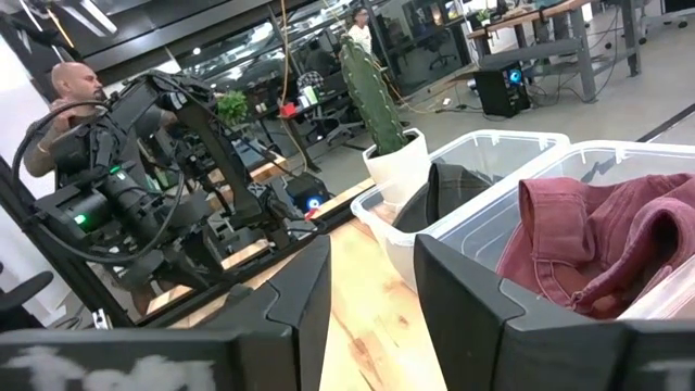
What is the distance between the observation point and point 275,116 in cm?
471.5

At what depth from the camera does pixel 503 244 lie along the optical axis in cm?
38.0

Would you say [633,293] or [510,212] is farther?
[510,212]

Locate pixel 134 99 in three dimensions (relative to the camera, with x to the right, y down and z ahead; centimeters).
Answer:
(-32.1, -14.5, 53.0)

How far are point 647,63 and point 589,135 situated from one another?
1.470m

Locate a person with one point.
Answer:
[71,92]

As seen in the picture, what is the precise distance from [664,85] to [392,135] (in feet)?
10.429

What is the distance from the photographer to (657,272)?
0.236m

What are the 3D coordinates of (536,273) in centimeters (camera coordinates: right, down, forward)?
(18.6, 7.6, 34.2)

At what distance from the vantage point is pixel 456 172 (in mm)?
553

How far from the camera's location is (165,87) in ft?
1.944

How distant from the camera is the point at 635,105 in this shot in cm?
260.2

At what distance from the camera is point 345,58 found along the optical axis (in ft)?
2.233

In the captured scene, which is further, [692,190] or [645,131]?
[645,131]

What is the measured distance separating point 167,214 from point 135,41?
492.1 cm

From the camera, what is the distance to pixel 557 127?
2862mm

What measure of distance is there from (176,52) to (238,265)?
4551mm
